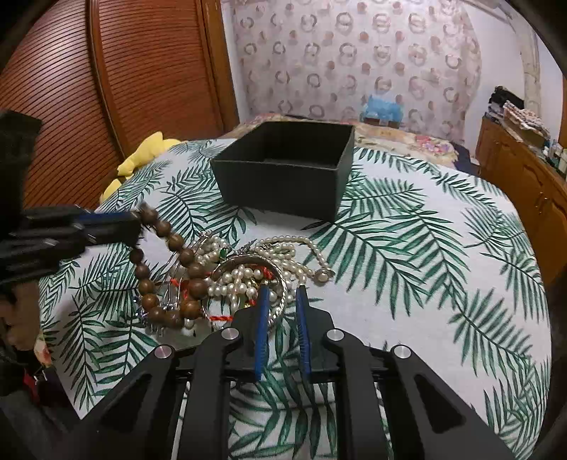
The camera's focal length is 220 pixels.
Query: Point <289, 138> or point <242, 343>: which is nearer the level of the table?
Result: point <289, 138>
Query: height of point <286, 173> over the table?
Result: 1.9 inches
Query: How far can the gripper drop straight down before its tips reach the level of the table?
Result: 1.0 inches
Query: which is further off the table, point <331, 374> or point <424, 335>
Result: point <331, 374>
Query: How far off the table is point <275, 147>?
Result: 0.8 inches
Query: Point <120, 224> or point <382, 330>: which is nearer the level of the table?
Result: point <382, 330>
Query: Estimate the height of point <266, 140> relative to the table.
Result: 1.2 inches
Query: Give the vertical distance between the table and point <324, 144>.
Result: 1.1 inches
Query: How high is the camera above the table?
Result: 5.6 inches
